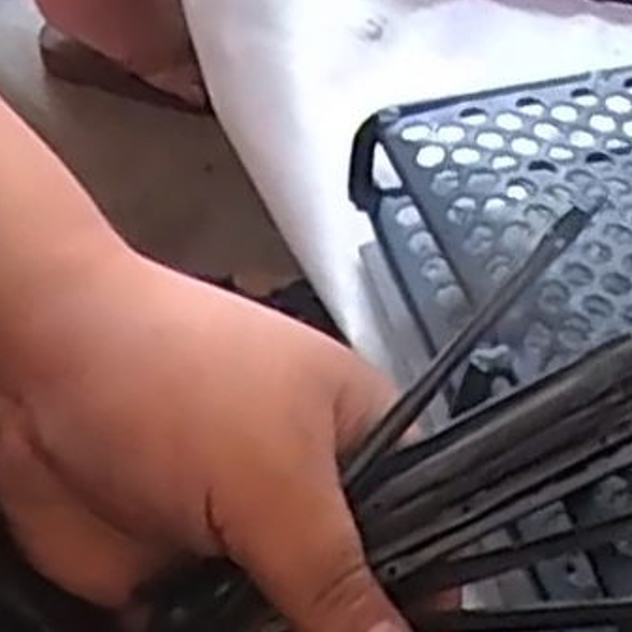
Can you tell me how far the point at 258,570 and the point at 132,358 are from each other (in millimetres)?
53

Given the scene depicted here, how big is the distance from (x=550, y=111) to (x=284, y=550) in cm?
16.6

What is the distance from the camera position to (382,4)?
52.2 cm

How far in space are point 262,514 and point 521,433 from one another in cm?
6.2

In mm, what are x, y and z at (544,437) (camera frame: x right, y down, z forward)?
(51, 27, 279)

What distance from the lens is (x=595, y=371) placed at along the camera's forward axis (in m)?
0.275

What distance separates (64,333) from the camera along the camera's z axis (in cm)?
28.2

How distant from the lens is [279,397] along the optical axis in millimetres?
271

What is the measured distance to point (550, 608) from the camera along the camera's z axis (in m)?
0.268

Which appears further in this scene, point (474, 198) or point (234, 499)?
point (474, 198)

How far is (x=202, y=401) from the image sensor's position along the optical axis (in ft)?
0.878

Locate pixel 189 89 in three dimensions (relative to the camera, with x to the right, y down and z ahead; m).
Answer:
(-0.109, -0.198, 1.128)

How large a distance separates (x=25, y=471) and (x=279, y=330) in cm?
6.4

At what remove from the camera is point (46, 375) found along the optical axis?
0.924 ft

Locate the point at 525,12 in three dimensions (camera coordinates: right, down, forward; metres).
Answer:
(0.088, -0.127, 0.523)

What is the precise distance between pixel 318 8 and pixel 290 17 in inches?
0.56

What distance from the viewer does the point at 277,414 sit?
0.268 metres

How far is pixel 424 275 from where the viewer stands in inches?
14.56

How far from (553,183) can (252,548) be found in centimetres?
13.5
